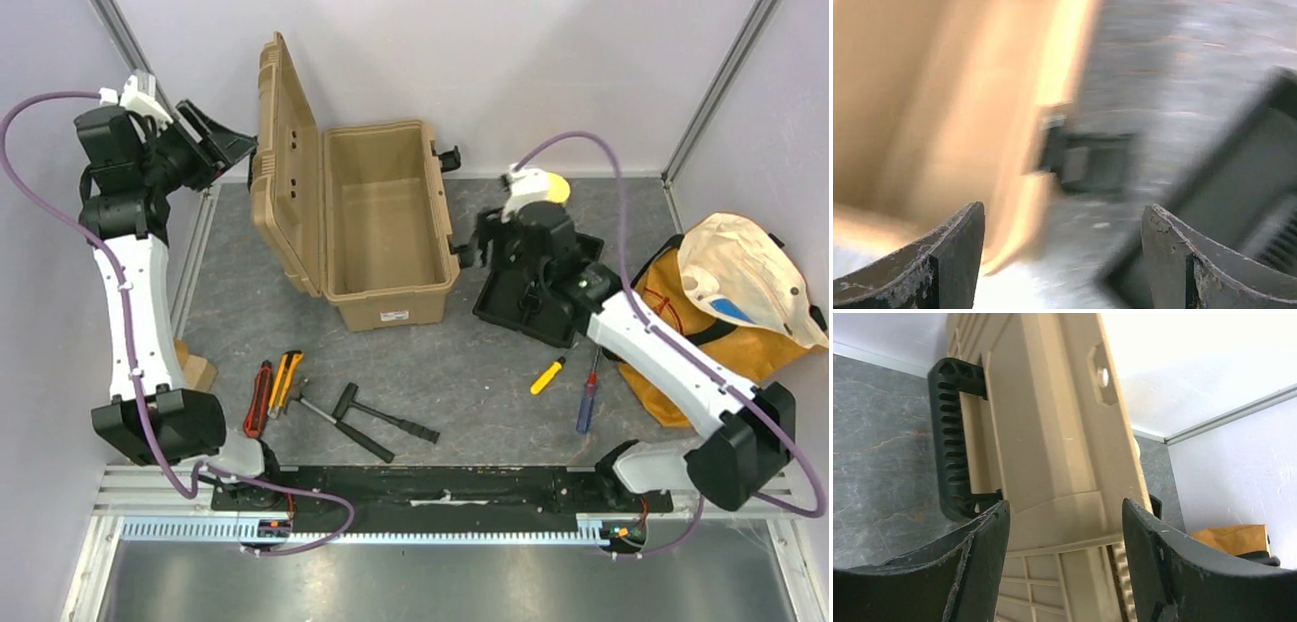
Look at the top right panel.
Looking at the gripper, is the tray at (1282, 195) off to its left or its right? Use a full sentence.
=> Compared with the jaws, the tray at (1282, 195) is off to the right.
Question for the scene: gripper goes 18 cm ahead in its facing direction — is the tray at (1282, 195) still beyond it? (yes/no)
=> no
